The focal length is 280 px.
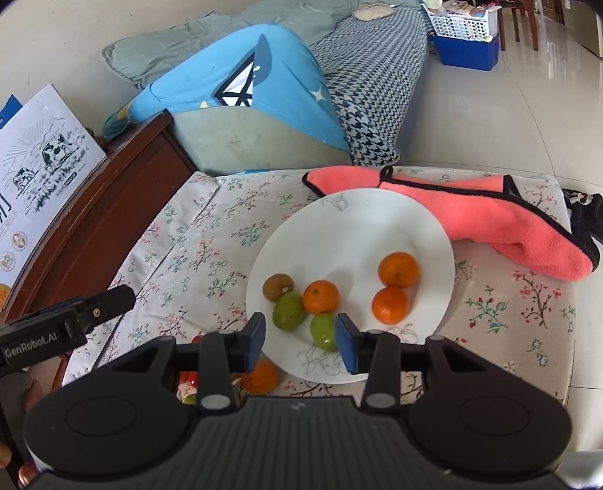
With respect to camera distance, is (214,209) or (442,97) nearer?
(214,209)

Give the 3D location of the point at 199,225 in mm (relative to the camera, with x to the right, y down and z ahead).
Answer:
(-163, -48, 452)

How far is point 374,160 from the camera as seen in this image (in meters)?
0.512

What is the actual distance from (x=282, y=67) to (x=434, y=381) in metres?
0.365

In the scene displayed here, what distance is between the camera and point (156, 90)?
1.334ft

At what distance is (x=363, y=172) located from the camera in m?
0.324

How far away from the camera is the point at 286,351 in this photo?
0.769 ft

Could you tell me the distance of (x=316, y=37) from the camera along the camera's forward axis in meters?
0.913

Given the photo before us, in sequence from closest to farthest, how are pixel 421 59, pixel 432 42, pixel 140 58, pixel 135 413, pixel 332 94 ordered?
pixel 135 413 → pixel 332 94 → pixel 140 58 → pixel 421 59 → pixel 432 42

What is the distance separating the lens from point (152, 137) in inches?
16.70

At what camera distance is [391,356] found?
0.256 ft

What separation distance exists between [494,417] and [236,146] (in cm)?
49.1

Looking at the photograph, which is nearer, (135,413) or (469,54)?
(135,413)

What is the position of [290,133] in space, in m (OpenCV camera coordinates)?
(-0.009, -0.176, 0.385)

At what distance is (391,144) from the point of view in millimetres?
545

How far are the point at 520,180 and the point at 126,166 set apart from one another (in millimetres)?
582

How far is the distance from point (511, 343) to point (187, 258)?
0.413 meters

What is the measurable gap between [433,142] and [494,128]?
10.44 inches

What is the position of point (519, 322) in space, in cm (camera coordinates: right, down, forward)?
(18.2, 5.6, 17.2)

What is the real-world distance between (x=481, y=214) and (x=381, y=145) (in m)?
0.325

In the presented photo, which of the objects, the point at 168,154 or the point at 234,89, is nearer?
the point at 234,89

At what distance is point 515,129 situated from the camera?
71.2 centimetres

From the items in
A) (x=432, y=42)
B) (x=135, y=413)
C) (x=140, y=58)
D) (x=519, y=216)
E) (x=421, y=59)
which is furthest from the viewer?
(x=432, y=42)
